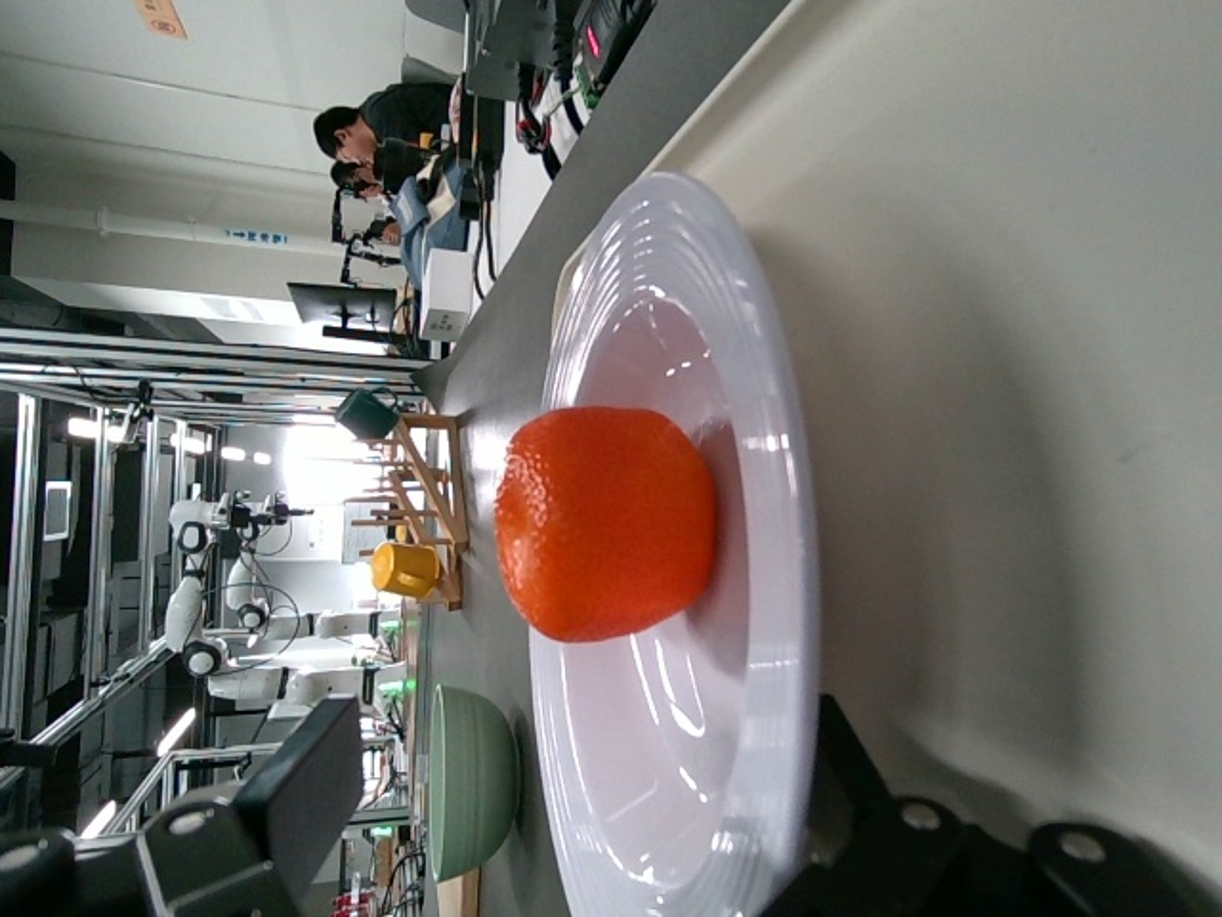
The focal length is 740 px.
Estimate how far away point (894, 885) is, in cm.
9.1
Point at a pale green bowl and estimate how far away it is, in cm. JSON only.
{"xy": [472, 749], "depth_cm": 50.3}
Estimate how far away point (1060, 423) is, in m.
0.11
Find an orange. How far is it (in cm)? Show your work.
Location: (604, 495)
Edge pixels: (605, 407), (605, 639)
Size in pixels = 639 - 407 = 232 px
Actual size ≈ 6.4 cm
Distance = focal length · actual size / size in pixels = 740 · 6.4 / 232 = 20.4 cm
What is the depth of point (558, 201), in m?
0.48
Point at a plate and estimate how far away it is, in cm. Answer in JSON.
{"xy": [673, 726], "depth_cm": 22.9}
